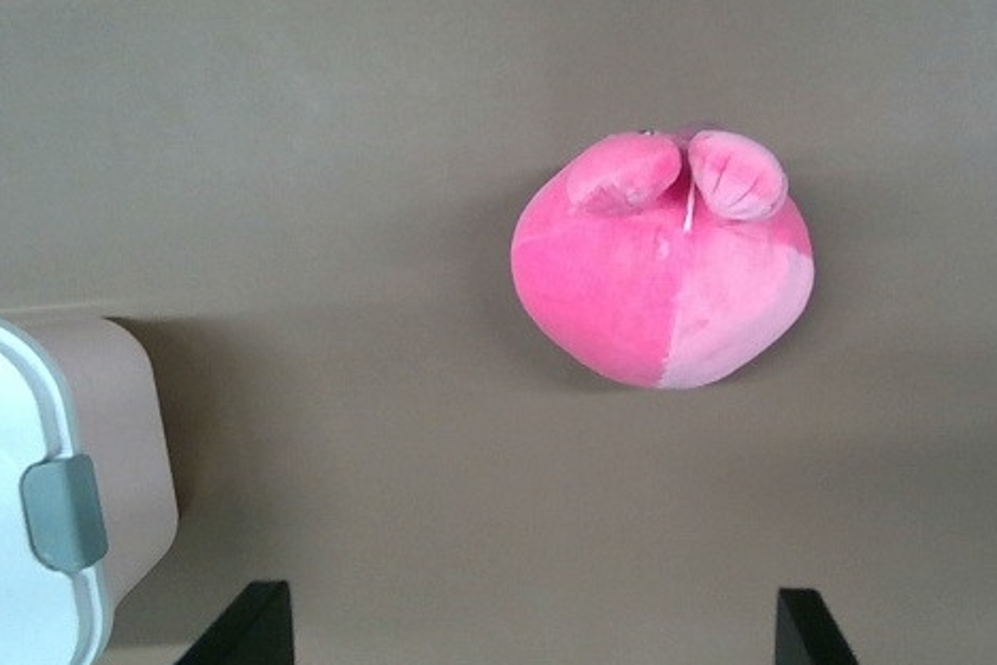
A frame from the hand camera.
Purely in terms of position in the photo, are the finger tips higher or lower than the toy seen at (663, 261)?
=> lower
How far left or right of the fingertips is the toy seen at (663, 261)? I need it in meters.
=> right by 0.049 m
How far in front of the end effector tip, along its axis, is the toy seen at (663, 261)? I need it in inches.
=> approximately 11.5 in
